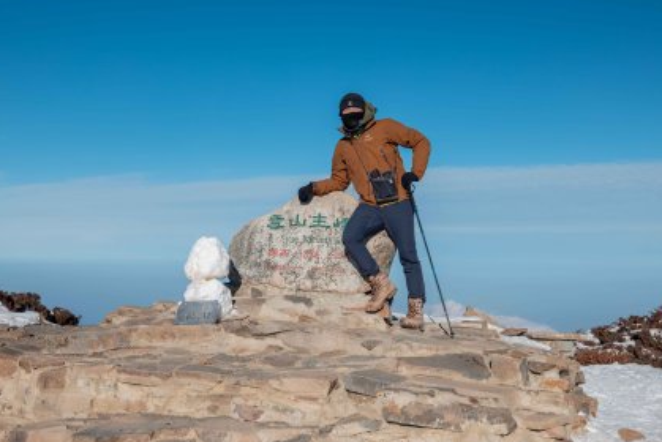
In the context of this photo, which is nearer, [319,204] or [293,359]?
[293,359]

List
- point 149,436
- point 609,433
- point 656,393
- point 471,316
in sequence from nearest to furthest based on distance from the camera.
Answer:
point 149,436 < point 609,433 < point 656,393 < point 471,316

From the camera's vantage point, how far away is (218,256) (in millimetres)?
10639

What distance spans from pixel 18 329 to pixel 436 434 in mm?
11298

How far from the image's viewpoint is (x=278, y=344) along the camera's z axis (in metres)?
9.66

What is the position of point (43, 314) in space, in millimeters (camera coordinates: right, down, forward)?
(-6971, 2286, 17179)

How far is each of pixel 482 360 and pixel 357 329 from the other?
2055 mm

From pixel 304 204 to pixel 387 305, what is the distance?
220cm

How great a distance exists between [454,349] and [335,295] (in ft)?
8.47

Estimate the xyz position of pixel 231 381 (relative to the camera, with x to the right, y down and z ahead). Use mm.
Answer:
(-1174, 1896, 8312)

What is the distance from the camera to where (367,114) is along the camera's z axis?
33.7ft

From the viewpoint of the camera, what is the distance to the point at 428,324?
37.7 ft

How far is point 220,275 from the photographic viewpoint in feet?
35.0

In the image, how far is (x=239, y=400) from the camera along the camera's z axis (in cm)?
830

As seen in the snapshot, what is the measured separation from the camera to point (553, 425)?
855 cm

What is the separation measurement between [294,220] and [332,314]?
1.78 meters

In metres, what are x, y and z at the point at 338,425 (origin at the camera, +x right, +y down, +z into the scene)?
(0.09, 2.29, 7.86)

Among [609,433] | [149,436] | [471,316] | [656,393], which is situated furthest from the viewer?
[471,316]

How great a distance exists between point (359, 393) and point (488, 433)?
5.05 ft

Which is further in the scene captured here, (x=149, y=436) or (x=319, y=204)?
(x=319, y=204)

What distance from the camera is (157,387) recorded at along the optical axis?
336 inches

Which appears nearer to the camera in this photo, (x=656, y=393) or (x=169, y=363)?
(x=169, y=363)

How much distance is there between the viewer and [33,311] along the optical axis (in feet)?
57.1
